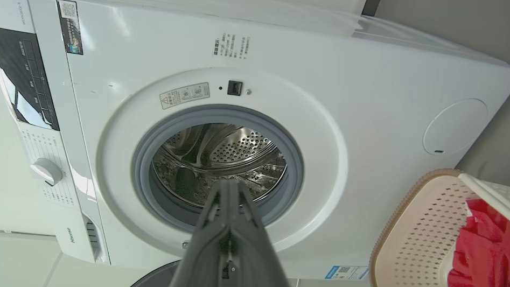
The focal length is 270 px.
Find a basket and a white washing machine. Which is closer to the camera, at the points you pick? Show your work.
Basket: pixel (415, 244), depth ≈ 53.5 cm
White washing machine: pixel (181, 88), depth ≈ 42.1 cm
Compare the depths: 42.1 < 53.5
Answer: white washing machine
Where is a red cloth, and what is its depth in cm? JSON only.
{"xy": [497, 273], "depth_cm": 35.1}
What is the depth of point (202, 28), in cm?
35.3
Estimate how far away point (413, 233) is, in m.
0.523
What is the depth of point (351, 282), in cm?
89.1
